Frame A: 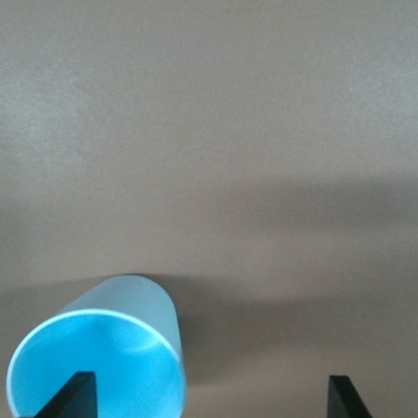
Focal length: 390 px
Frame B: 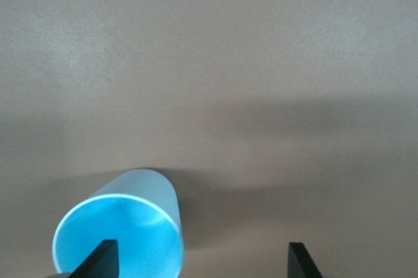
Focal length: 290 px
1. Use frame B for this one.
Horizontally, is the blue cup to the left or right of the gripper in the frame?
Left.
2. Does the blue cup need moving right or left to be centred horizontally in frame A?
Right.
